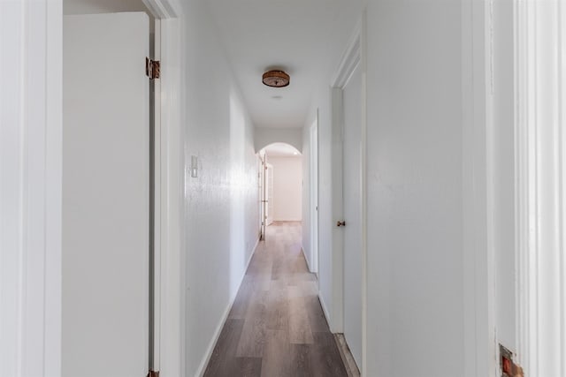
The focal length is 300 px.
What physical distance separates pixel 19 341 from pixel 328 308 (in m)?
2.38

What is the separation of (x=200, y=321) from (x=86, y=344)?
612 mm

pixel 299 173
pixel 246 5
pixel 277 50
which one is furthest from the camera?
pixel 299 173

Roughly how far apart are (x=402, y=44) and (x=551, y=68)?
28.4 inches

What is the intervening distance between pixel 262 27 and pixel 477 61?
1.97 m

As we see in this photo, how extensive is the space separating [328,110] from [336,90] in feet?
0.65

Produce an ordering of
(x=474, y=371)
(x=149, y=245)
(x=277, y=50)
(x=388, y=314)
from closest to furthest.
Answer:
(x=474, y=371) < (x=388, y=314) < (x=149, y=245) < (x=277, y=50)

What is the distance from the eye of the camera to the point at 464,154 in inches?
24.3

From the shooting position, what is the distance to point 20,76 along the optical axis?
20.2 inches

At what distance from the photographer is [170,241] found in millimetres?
1414

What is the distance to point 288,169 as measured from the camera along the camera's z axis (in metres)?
9.99

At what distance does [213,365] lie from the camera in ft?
6.49

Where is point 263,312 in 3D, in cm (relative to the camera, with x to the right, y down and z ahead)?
(-18, 116, 279)

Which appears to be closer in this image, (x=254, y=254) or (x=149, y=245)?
(x=149, y=245)

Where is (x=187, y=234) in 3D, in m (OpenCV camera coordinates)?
(-0.50, 0.24, 1.54)

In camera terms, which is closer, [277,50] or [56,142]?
[56,142]

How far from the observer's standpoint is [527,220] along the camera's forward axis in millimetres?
418

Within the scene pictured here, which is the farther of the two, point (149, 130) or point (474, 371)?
point (149, 130)

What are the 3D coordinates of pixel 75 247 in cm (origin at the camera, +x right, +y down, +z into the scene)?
(-95, 27, 137)

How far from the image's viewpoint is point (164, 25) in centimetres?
141

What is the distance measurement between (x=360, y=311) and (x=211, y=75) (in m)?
1.88

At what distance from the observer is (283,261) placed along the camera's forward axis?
472cm

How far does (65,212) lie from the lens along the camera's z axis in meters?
1.35
